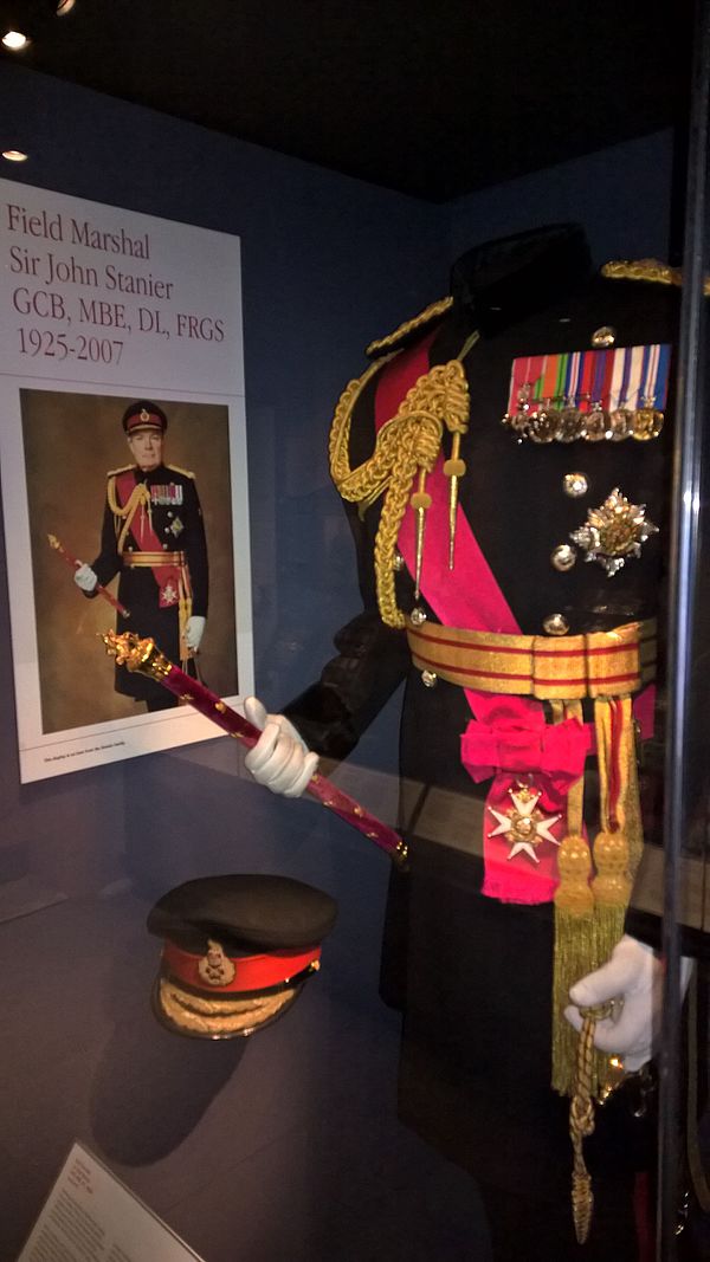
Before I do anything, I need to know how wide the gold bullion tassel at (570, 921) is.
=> 0.04 m
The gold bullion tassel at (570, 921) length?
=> 0.42 m
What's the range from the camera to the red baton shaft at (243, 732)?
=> 1.50 m
